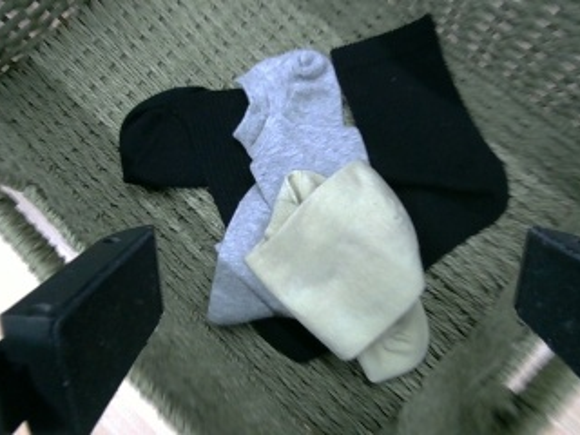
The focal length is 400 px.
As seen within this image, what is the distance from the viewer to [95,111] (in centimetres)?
29.7

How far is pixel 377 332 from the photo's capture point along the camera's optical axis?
216 mm

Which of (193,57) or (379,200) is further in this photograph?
(193,57)

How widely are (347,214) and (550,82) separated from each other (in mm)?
148

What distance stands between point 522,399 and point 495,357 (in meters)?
0.042

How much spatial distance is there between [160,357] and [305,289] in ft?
0.284

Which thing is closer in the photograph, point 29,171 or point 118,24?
point 29,171

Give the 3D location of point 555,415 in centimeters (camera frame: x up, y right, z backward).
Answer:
(-6.2, 8.3, -11.9)

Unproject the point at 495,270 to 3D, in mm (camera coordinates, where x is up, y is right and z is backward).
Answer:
(-33, 126, -236)

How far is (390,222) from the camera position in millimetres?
217

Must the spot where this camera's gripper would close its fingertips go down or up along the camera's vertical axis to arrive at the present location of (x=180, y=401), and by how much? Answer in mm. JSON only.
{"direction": "down", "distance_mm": 60}

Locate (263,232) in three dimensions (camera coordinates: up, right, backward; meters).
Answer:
(-0.009, -0.015, -0.230)

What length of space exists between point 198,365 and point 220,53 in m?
0.220

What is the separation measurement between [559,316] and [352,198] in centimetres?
14.7

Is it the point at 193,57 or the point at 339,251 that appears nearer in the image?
the point at 339,251

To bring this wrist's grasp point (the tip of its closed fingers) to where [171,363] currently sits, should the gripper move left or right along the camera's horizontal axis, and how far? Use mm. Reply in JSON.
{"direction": "left", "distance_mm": 62}

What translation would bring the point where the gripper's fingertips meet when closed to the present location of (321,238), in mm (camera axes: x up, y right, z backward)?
(-5, 5, -107)

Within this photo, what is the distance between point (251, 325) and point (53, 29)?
275 mm

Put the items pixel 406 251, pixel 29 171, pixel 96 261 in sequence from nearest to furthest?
pixel 96 261 → pixel 406 251 → pixel 29 171

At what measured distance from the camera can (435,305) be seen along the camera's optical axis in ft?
0.777

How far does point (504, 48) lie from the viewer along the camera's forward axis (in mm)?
236

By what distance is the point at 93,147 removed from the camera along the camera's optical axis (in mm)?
290

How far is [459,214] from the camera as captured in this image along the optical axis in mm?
242

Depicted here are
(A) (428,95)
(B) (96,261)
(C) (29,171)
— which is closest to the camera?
(B) (96,261)

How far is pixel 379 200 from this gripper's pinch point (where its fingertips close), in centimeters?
11.4

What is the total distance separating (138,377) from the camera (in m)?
0.136

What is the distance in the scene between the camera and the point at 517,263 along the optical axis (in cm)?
23.5
